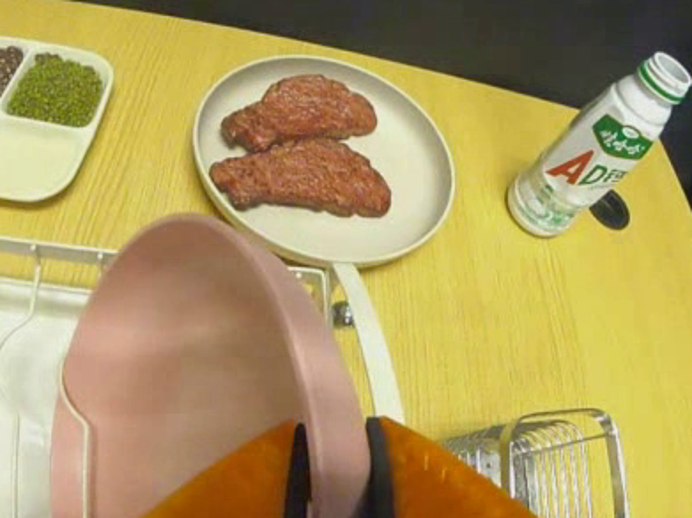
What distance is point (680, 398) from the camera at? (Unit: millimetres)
~421 millimetres
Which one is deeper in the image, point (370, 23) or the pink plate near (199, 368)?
Point (370, 23)
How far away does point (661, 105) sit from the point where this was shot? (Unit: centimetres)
~33.6 centimetres
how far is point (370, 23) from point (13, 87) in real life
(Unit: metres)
~0.335 metres
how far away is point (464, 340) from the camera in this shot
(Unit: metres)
~0.399 metres
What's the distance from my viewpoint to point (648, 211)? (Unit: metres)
~0.548 metres
